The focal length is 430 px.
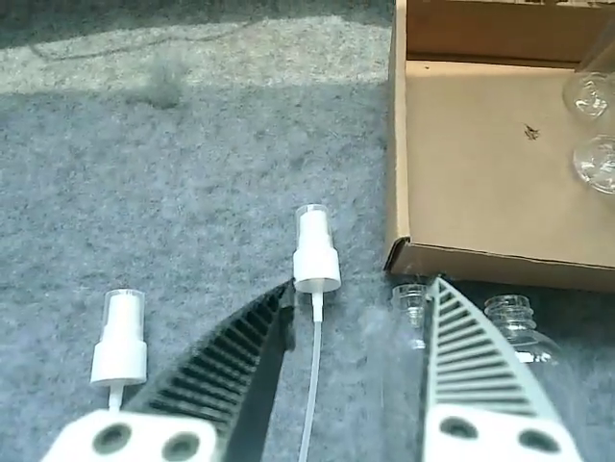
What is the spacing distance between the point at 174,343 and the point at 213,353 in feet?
0.38

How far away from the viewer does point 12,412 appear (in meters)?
0.20

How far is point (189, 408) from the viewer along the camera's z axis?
0.280 ft

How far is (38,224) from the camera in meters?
0.24

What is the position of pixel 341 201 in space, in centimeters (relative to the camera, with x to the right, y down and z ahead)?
(1.9, -1.5, 23.5)

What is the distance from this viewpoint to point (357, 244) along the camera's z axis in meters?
0.22

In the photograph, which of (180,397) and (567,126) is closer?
(180,397)

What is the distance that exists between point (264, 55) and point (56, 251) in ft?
0.56

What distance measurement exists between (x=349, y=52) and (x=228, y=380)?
0.787ft

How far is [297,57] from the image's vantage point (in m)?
0.28

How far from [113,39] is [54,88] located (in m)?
0.05

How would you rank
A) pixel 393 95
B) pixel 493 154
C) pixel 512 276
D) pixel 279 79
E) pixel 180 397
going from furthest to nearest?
pixel 279 79 → pixel 493 154 → pixel 393 95 → pixel 512 276 → pixel 180 397

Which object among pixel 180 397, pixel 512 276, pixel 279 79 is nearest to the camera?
pixel 180 397

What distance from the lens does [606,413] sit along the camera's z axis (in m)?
0.19

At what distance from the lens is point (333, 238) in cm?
22.6

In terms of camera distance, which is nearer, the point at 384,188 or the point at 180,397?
the point at 180,397

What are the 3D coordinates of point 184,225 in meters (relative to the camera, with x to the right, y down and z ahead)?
(-0.065, -0.002, 0.232)

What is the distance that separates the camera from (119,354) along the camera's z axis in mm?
187

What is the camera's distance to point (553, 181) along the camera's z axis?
23.5 cm

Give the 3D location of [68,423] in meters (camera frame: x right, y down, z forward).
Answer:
(-0.106, 0.086, 0.194)

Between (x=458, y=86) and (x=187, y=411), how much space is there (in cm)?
24.4

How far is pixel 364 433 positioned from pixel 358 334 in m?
0.04

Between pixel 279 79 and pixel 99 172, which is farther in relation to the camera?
pixel 279 79
